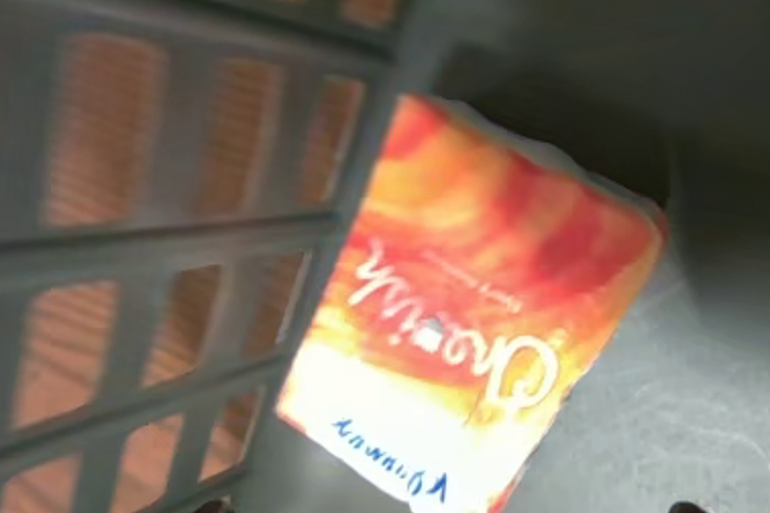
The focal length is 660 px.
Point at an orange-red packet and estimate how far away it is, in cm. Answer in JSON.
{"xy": [498, 259], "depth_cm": 12.2}
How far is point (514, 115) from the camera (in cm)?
13.5
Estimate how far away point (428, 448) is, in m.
0.132
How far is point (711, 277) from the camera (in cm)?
12.7
